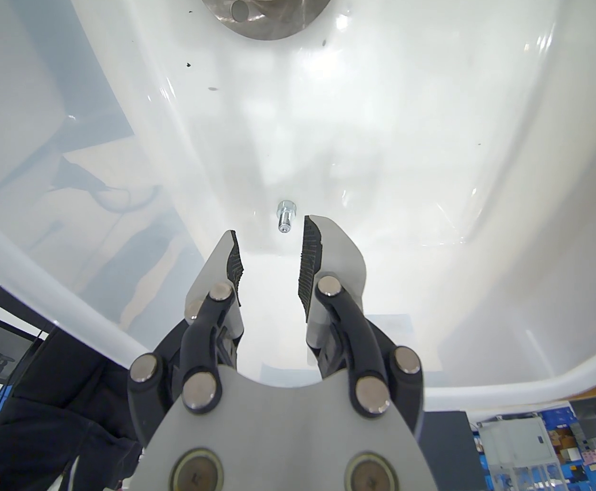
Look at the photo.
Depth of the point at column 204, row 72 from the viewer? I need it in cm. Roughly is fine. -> ~10 cm
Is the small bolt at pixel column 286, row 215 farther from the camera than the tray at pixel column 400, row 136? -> Yep
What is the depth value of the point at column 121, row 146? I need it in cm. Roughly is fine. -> ~11 cm
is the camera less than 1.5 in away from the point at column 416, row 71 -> Nope
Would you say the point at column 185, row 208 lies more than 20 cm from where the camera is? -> Nope
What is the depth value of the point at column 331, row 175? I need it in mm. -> ~134 mm
